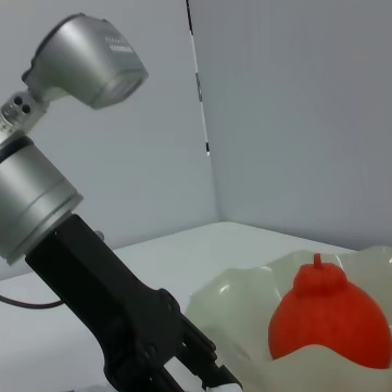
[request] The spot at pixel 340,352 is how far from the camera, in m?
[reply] ~0.445 m
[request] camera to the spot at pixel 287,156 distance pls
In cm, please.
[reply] ~85.4 cm
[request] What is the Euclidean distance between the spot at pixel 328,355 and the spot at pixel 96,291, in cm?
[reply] ~14.7 cm
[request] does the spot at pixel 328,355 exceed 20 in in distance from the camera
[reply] No
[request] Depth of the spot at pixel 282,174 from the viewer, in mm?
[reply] ~869 mm
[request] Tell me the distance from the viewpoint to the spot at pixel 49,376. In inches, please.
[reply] ~21.1 in
